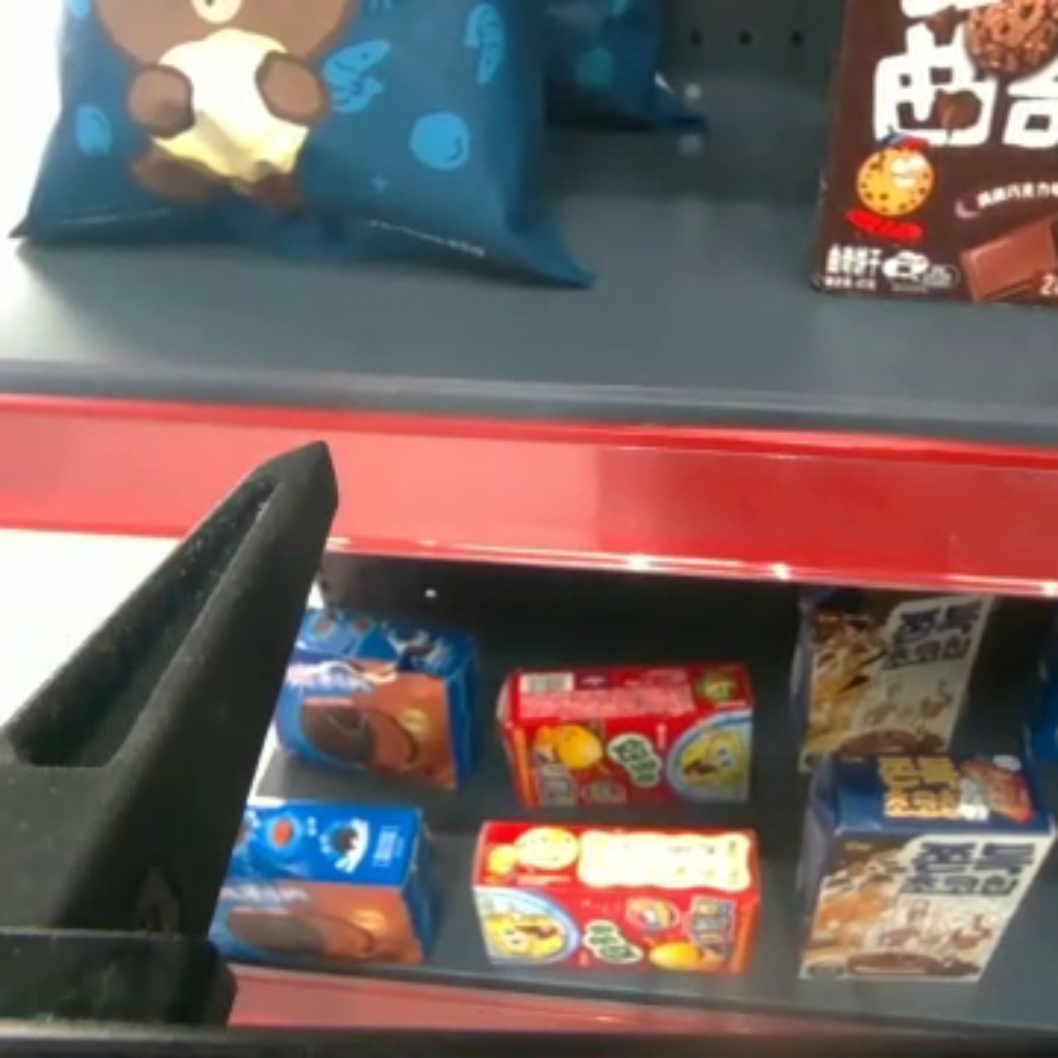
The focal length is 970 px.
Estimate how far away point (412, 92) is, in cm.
26.9
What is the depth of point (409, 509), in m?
0.270
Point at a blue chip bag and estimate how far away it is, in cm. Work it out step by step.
Position in the image: (301, 127)
Edge pixels: (61, 103), (542, 141)
Apparent size = √((542 − 61)² + (141 − 103)²) = 482 px
Physical size ≈ 14.2 cm
Distance from the camera = focal length × physical size ÷ apparent size = 970 × 14.2 ÷ 482 = 28.6 cm
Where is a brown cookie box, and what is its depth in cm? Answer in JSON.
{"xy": [1000, 92], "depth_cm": 25.8}
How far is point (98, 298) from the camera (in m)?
0.302
